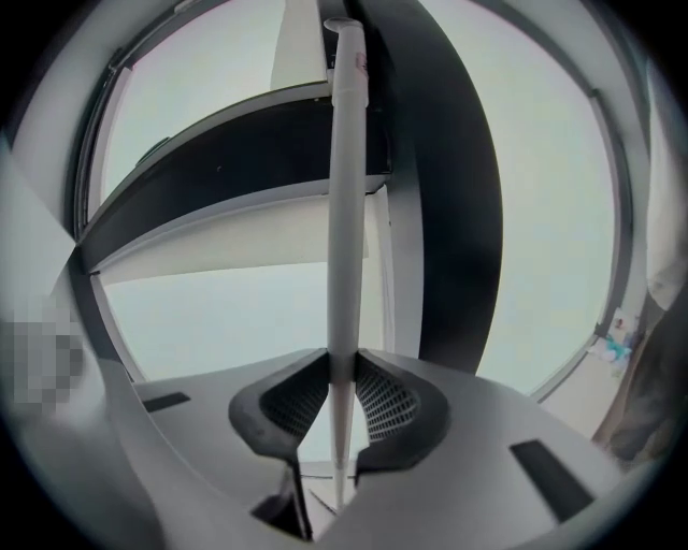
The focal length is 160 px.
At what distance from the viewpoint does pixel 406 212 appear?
0.11 m

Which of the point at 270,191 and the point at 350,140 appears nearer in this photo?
the point at 350,140

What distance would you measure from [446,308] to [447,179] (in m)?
0.09

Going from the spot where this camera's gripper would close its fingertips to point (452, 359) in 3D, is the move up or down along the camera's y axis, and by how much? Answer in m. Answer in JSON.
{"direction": "down", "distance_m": 0.023}

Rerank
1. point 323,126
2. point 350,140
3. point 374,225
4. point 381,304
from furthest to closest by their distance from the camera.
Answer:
point 381,304
point 374,225
point 323,126
point 350,140

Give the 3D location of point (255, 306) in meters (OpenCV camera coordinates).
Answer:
(-0.133, 0.049, 0.220)

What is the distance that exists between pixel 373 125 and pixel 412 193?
0.08m

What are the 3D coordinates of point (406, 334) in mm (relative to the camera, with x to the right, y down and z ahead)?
(57, 57, 141)

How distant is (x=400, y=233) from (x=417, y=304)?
60mm

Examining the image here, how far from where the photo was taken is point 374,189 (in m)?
0.16

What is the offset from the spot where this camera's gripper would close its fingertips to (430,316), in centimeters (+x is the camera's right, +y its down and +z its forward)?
(6.8, -2.2, 0.1)

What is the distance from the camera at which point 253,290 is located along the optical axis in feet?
0.70

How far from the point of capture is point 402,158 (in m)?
0.10

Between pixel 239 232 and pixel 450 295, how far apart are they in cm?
23.9

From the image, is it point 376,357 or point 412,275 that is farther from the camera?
point 412,275

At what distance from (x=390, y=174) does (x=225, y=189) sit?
157mm

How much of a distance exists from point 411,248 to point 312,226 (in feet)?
0.39

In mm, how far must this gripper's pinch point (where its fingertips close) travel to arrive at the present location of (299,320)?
134

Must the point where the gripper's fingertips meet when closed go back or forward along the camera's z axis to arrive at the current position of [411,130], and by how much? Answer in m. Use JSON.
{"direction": "back", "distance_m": 0.028}

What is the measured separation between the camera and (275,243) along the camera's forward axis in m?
0.19

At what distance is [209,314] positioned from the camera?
8.93 inches

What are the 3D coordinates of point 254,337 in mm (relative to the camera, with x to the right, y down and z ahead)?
(-150, 106, 236)

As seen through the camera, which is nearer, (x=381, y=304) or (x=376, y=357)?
(x=376, y=357)

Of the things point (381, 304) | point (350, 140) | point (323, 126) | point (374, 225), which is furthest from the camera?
point (381, 304)

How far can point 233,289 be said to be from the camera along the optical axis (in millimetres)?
213

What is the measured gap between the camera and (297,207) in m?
0.18

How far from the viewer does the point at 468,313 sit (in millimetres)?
107
